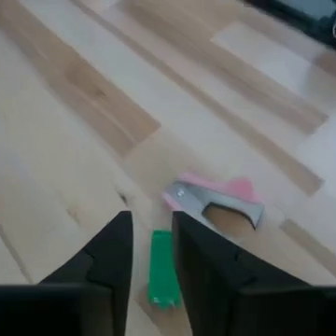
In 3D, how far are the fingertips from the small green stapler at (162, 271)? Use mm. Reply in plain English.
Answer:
The separation between the fingertips and the small green stapler at (162, 271) measures 58 millimetres.
